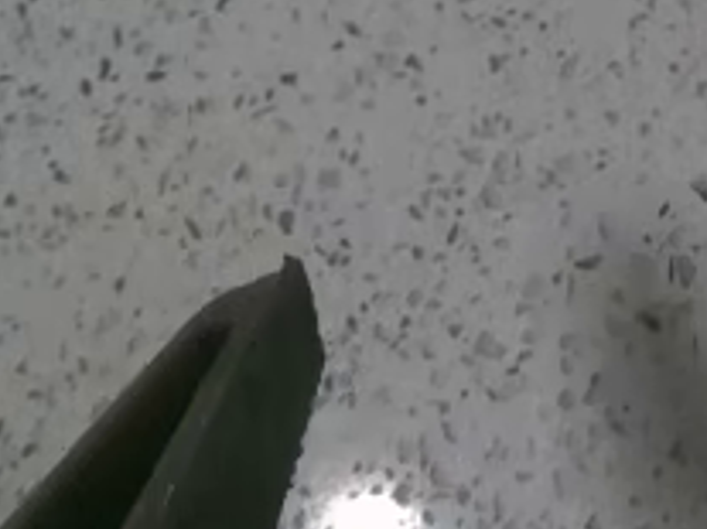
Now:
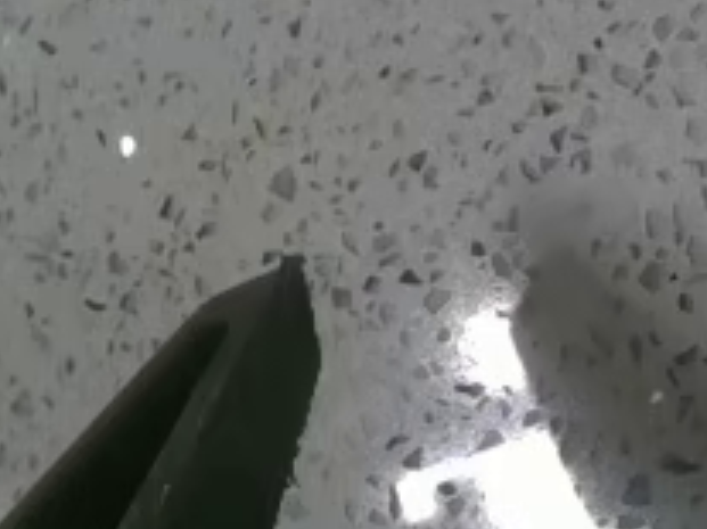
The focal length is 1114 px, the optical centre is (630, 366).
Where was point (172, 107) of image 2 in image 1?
[12, 341]
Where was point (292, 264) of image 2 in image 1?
on the gripper
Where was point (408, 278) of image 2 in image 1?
hidden
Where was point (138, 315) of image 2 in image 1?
out of view
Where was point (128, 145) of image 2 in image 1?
out of view
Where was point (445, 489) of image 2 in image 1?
out of view
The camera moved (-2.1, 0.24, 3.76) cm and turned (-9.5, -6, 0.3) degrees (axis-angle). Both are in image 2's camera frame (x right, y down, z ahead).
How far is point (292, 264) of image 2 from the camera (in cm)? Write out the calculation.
Match in image 1: it moves with the camera, so can't triangulate
Depth by eye ~ 12.2 cm
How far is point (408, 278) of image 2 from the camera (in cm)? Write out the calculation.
Match in image 1: hidden, so can't triangulate
Depth by eye ~ 16.1 cm
